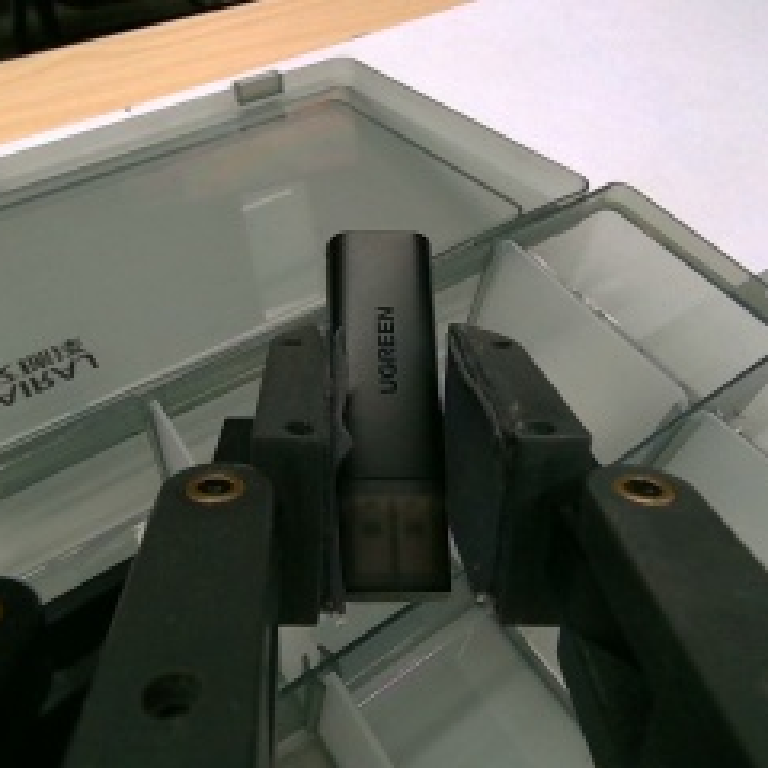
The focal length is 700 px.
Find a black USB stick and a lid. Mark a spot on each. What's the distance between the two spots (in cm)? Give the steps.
Black USB stick: at (392, 504), depth ≈ 9.3 cm
Lid: at (75, 264), depth ≈ 21.4 cm
Offset in the image plane ≈ 10.4 cm
Depth offset = 21.4 - 9.3 = 12.1 cm
Total distance = sqrt(offset in the image plane^2 + depth offset^2) = sqrt(10.4^2 + 12.1^2) = 16.0 cm
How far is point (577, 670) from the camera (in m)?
0.076
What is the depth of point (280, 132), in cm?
26.3
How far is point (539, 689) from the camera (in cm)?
15.0
